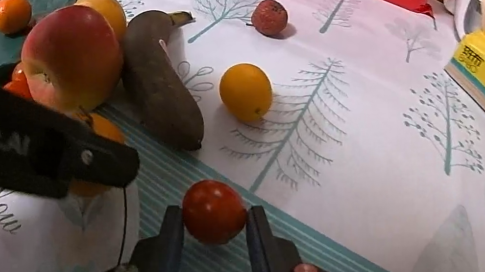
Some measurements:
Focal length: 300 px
Looking at the small red tomato, how wide is it (inches)? A rough figure will do. Write numbers in words.
=> one inch
From where this photo was taken, how far away is the small red tomato (inches)? A rough figure will do. Write numbers in words.
=> five inches
